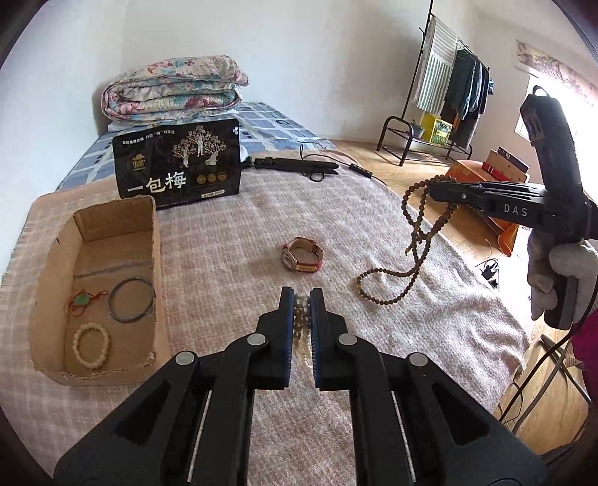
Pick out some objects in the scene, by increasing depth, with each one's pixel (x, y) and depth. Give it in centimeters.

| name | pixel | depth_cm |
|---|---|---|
| red wristwatch | [289, 260] | 31.8 |
| black snack bag | [174, 165] | 35.1 |
| black hair straightener | [303, 166] | 56.1 |
| folded floral quilt | [174, 89] | 80.6 |

